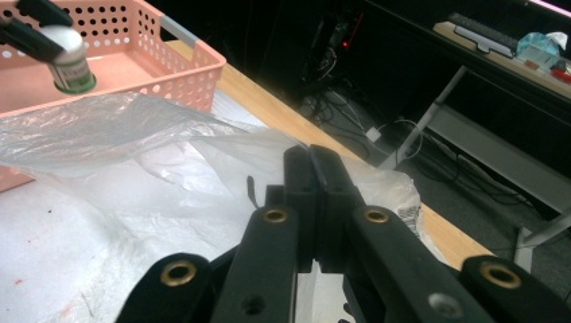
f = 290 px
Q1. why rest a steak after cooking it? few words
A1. So it keeps its juices

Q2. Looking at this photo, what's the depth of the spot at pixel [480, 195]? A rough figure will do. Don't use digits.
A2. One hundred sixty-four centimetres.

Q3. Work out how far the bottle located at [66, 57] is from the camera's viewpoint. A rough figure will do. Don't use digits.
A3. Twenty-eight centimetres.

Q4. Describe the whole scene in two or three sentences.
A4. A black gripper with brass-colored fittings reaches over a wood-edged table holding a crumpled clear plastic bag and a pink perforated basket. At the upper left, a second dark gripper has a small white and green container. Behind the table are cables on a dark floor and another desk with a keyboard on it.

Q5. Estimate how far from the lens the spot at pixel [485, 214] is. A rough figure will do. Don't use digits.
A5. One hundred fifty-four centimetres.

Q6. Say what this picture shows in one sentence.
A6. A robot gripper points out over a table with a crumpled clear plastic bag, while another dark gripper holds a small white and green container by a pink basket.

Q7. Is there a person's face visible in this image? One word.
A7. No

